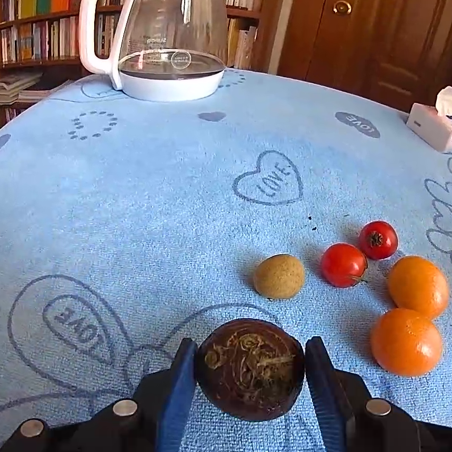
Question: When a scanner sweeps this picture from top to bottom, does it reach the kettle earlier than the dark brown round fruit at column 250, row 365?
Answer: yes

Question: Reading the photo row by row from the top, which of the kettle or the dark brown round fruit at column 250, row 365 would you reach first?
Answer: the kettle

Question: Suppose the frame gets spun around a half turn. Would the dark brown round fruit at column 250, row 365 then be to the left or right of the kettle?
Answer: left

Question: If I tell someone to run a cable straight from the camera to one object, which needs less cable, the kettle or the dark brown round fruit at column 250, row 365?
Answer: the dark brown round fruit

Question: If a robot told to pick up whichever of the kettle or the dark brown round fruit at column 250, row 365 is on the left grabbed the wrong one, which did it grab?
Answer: the dark brown round fruit

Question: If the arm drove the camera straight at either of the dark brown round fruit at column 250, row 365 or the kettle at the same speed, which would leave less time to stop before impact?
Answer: the dark brown round fruit

